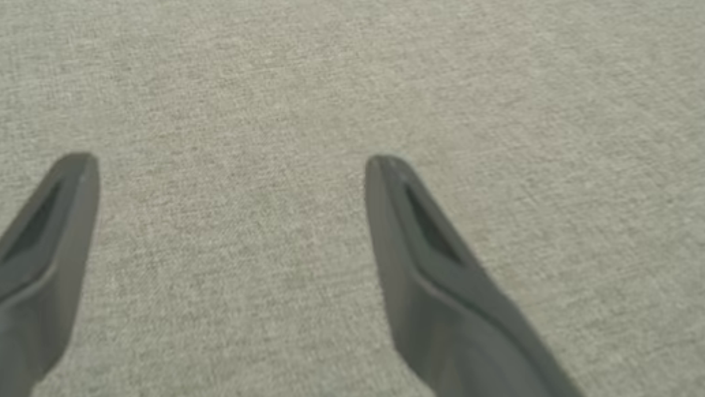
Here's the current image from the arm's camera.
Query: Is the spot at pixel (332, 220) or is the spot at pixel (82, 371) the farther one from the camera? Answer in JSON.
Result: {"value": "spot at pixel (332, 220)"}
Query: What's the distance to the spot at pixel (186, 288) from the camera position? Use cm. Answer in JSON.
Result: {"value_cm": 15.7}
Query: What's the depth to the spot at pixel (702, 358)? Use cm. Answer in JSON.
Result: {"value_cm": 16.9}
